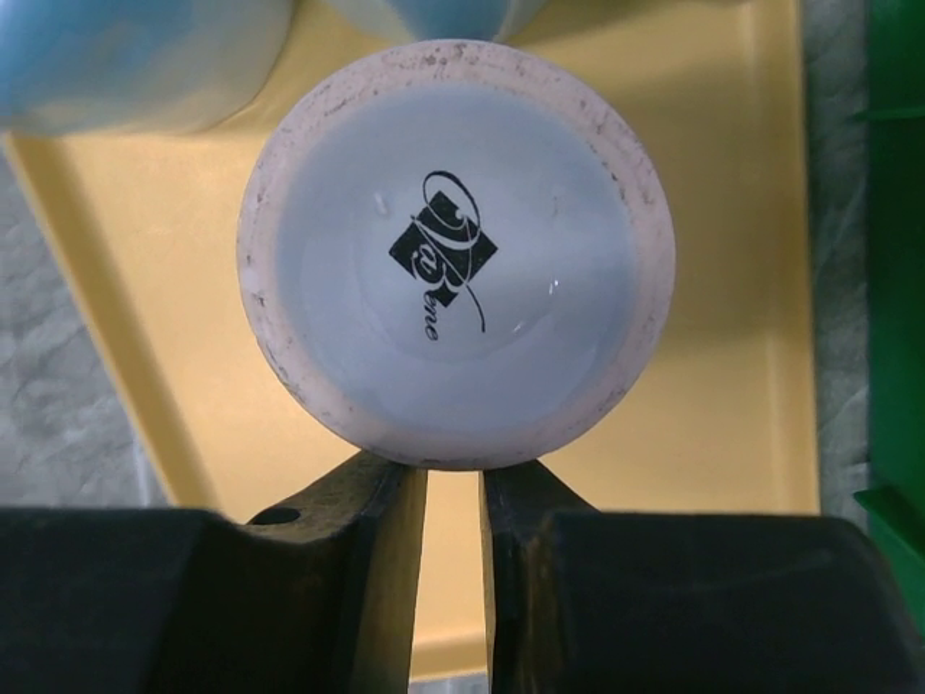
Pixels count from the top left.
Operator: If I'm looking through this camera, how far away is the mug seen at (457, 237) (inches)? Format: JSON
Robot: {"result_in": 3.5}
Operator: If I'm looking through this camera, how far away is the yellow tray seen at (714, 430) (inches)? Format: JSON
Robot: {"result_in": 7.7}
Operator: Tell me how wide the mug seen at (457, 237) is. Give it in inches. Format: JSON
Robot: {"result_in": 2.7}
